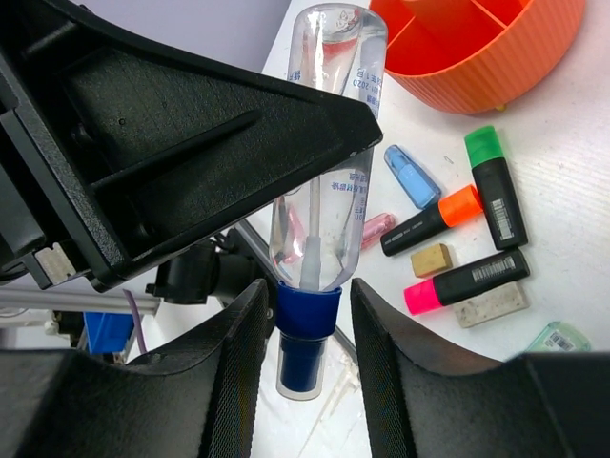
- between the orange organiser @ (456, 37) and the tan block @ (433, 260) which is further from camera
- The tan block is deeper.
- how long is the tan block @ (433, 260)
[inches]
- I make the tan block @ (433, 260) about 1.3 in.
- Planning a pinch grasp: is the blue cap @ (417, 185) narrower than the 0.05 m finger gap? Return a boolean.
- True
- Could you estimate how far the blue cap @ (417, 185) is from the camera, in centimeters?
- About 35.5 cm.
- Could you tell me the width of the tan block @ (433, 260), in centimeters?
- That'd be about 2.3 cm.
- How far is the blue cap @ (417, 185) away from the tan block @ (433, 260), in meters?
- Close to 0.073 m.
